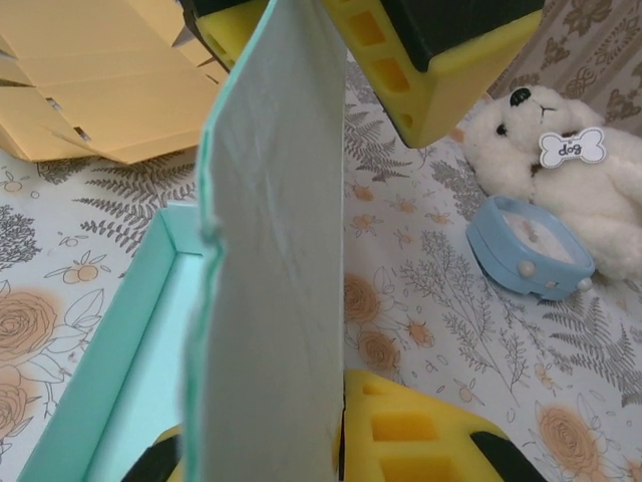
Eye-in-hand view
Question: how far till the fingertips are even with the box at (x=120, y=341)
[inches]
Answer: 3.1 in.

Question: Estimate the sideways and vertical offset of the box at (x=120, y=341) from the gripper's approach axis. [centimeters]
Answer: Left by 9.7 cm; down by 5.0 cm.

